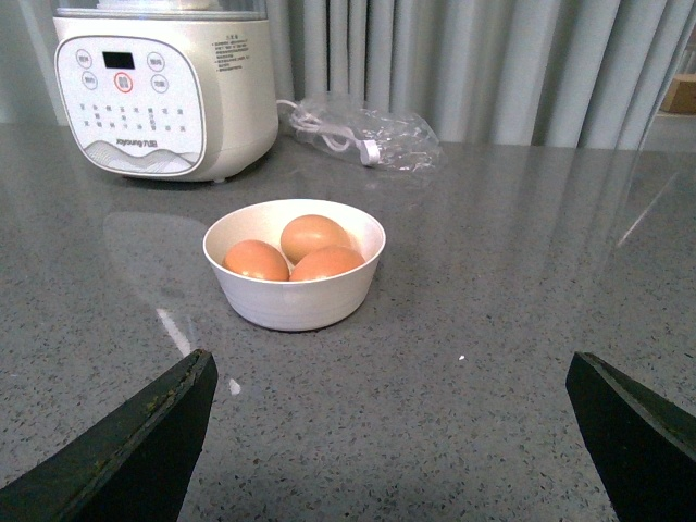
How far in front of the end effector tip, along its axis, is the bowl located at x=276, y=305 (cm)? About 12.9 cm.
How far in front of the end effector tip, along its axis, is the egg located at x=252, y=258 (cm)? About 15.9 cm.
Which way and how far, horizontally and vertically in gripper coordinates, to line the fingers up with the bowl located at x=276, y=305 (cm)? Left: 5.0 cm, down: 7.4 cm.
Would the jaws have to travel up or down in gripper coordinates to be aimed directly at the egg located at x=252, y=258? Down.
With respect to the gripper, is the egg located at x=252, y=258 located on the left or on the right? Left.
